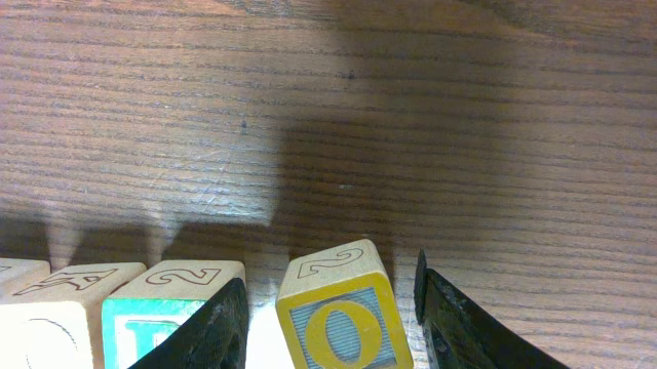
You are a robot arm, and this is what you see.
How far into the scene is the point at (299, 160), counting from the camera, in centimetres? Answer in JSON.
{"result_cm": 11.0}
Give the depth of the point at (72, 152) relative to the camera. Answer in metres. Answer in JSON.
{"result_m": 0.113}
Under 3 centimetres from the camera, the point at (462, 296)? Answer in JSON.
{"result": false}
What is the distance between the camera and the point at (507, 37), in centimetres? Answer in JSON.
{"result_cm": 10.4}
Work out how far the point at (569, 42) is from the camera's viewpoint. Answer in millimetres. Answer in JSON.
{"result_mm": 104}
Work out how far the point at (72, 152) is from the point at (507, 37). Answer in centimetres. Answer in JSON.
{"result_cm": 14.9}
